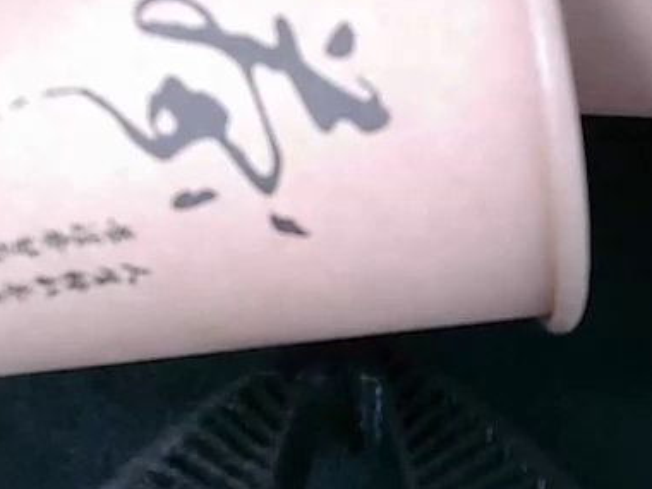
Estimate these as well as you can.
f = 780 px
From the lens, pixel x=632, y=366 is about five inches away.
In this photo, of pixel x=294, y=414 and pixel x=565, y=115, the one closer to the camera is pixel x=565, y=115.
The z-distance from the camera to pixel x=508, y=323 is six inches.
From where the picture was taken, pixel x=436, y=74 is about three inches away.
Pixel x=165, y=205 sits three inches from the camera.
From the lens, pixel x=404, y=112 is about three inches away.
